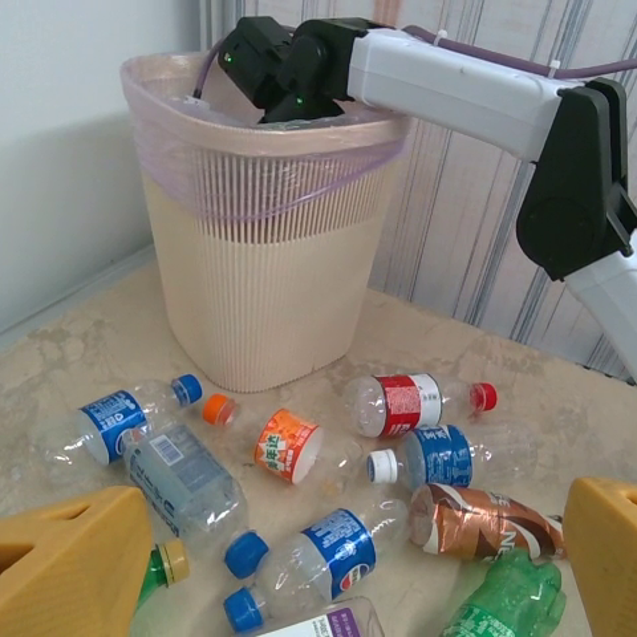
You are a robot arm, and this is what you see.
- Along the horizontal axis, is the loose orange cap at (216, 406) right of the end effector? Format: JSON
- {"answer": false}
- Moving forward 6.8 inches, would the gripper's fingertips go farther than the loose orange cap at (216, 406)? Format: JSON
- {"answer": false}
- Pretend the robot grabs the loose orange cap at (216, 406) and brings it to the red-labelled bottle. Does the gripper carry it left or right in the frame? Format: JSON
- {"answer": "right"}
